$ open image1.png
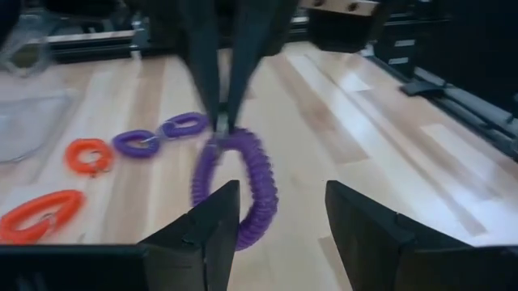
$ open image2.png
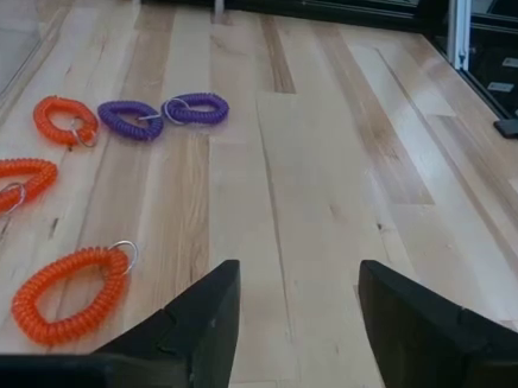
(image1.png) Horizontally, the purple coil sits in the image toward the left.
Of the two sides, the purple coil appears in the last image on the left.
